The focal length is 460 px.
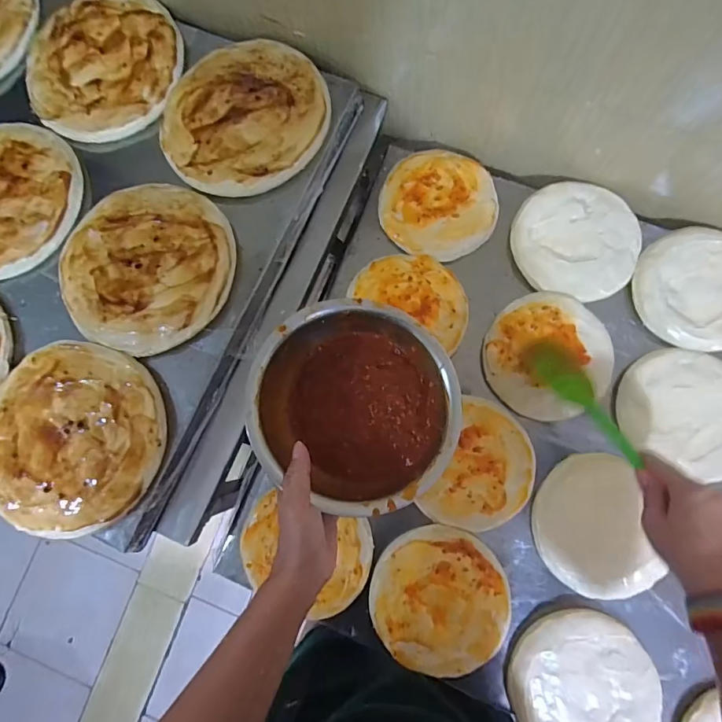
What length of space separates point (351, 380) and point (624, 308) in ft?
1.181

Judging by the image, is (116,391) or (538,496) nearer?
(116,391)

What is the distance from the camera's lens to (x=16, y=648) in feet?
4.151

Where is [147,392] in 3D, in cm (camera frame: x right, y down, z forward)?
(-22.8, 3.4, 49.7)

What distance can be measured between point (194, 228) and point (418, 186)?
0.281 m

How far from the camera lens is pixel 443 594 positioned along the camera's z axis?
20.13 inches

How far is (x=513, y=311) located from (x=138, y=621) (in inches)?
51.65

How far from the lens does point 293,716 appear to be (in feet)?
1.604

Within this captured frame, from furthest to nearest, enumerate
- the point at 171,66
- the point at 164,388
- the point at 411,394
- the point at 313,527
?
the point at 171,66, the point at 164,388, the point at 411,394, the point at 313,527

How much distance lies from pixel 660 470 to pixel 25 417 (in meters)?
0.648

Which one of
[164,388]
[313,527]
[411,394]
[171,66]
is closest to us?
[313,527]

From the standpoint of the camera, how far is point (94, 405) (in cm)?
50.2

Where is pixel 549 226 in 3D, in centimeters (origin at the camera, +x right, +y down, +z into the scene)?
(23.7, -16.9, 58.6)

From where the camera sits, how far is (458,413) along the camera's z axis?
17.11 inches

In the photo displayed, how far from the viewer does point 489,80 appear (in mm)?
519

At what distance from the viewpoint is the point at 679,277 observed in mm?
559

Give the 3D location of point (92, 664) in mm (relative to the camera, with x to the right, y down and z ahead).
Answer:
(-706, 799, 1222)

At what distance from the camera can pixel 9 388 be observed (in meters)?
0.516

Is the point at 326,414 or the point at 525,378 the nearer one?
the point at 326,414

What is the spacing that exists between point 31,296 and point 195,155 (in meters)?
0.258

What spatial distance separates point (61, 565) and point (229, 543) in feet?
3.363

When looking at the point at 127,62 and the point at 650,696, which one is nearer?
the point at 650,696

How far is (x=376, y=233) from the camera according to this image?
61.7 cm
